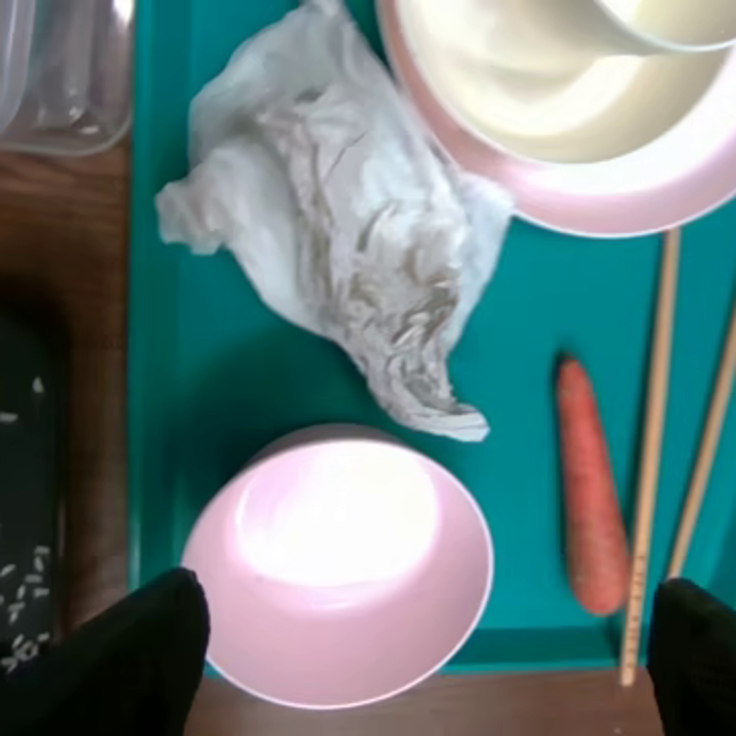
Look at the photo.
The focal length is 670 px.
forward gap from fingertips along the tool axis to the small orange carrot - 168 mm.
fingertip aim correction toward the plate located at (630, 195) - Right 82 mm; up 17 mm.
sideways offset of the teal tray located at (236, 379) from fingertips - Left 79 mm.
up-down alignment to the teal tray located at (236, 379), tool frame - Down 50 mm.
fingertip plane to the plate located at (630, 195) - 205 mm.
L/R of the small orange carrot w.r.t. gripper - Right.
